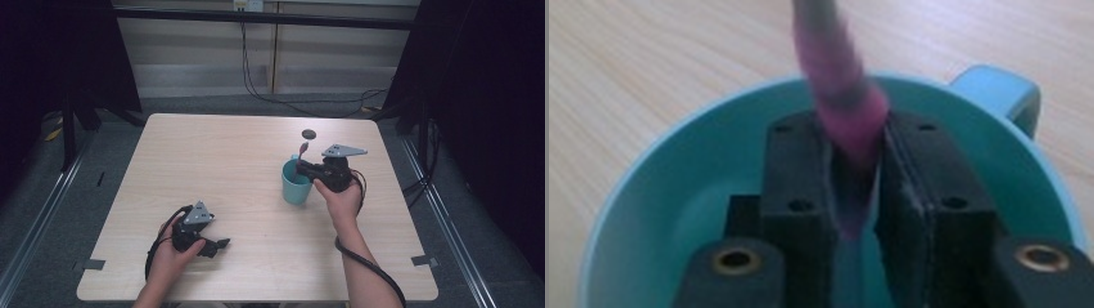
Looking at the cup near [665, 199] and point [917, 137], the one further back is the cup near [665, 199].
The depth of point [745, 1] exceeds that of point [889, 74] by 8.4 in.
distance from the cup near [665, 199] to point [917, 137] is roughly 2.4 in
